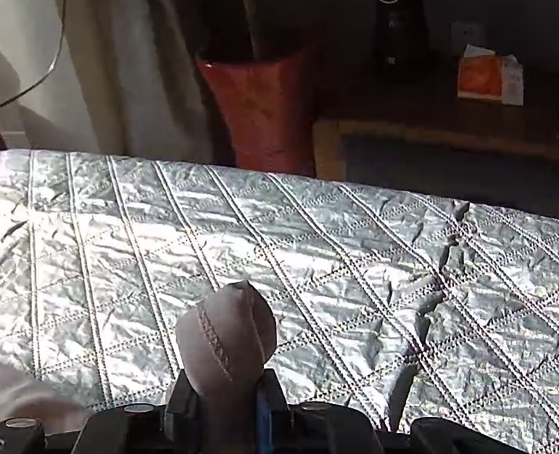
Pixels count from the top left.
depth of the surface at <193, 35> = 110 centimetres
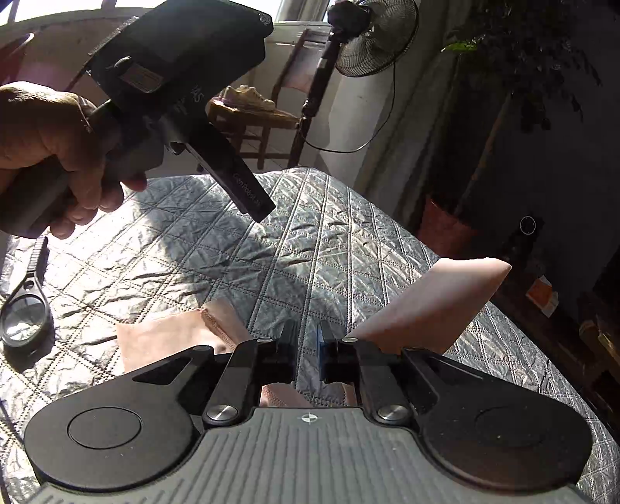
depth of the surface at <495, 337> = 35 centimetres
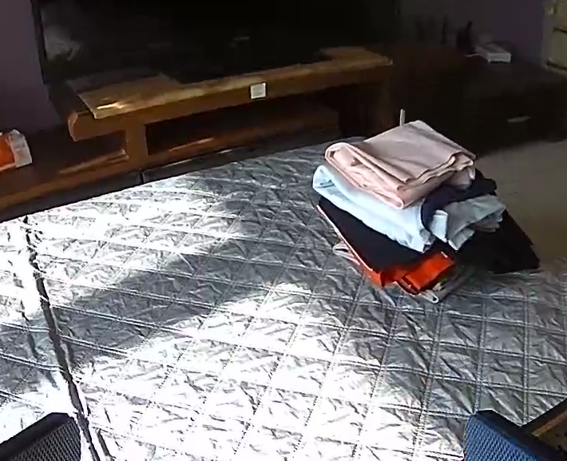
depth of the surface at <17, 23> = 129 centimetres
